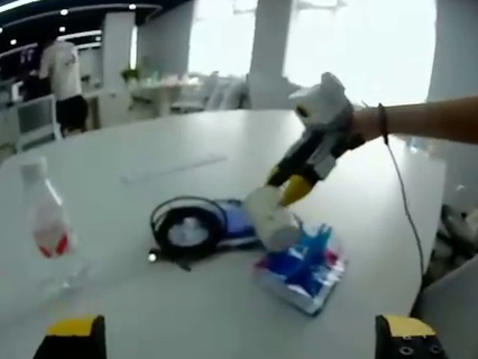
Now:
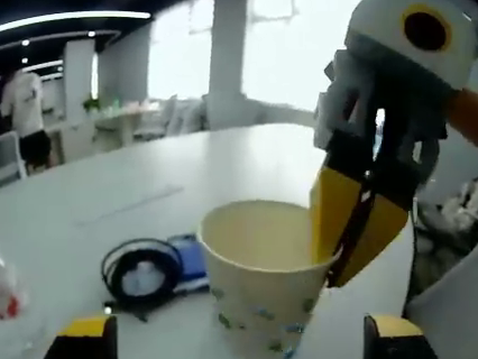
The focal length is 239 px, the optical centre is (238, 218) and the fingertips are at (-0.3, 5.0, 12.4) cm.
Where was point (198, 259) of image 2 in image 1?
[241, 221]
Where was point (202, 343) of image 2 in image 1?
[240, 295]
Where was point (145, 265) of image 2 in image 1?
[191, 221]
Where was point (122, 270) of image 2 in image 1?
[169, 224]
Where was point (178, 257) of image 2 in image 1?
[224, 216]
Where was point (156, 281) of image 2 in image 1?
[201, 235]
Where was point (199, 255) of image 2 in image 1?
[242, 217]
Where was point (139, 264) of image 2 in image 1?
[185, 219]
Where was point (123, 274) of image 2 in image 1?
[170, 227]
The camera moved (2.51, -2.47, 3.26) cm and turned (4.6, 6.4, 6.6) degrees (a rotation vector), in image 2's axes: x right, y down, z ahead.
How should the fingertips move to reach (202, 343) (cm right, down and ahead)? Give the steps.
Match in image 1: (240, 295)
Lens distortion: too large to triangulate
Estimated depth ≈ 24.4 cm
Right of the camera ≈ -4.1 cm
Down from the camera ≈ 14.4 cm
Offset = (right, down, depth) - fingertips = (-4.1, 14.4, 24.4) - (-0.3, 5.0, 12.4) = (-3.8, 9.4, 12.0) cm
Is that point where the fingertips would close? no
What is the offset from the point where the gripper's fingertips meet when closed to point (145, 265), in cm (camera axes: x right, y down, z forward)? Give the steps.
Match in image 1: (191, 221)
Lens distortion: too large to triangulate
Estimated depth ≈ 33.6 cm
Right of the camera ≈ -14.0 cm
Down from the camera ≈ 7.1 cm
Offset = (right, down, depth) - fingertips = (-14.0, 7.1, 33.6) - (-0.3, 5.0, 12.4) = (-13.7, 2.1, 21.2) cm
Is that point where the fingertips would close? no
